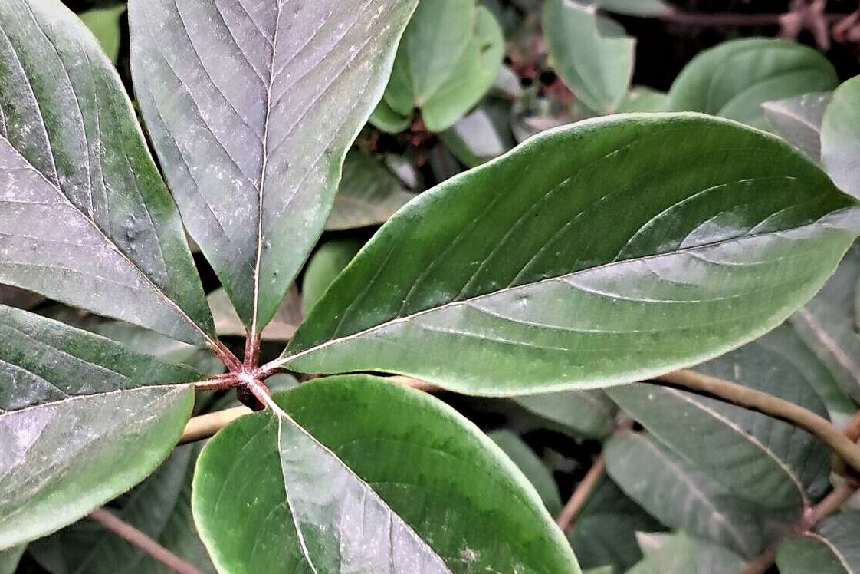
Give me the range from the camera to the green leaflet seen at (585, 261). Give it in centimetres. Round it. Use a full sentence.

The depth of the green leaflet seen at (585, 261) is 21cm.

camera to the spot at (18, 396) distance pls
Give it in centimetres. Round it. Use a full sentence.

The spot at (18, 396) appears at a camera distance of 21cm.

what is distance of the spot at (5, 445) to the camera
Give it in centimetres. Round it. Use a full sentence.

The distance from the camera to the spot at (5, 445) is 20cm.

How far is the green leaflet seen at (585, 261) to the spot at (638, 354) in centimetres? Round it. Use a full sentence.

The real-world distance between the green leaflet seen at (585, 261) and the spot at (638, 354) is approximately 2cm.

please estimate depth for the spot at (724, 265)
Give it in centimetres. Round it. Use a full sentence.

The range from the camera to the spot at (724, 265) is 20cm.

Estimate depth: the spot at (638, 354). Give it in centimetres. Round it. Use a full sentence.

Measured from the camera, the spot at (638, 354) is 20cm away.

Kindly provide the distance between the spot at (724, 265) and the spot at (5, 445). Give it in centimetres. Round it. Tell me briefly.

Straight-line distance, the spot at (724, 265) to the spot at (5, 445): 13cm.

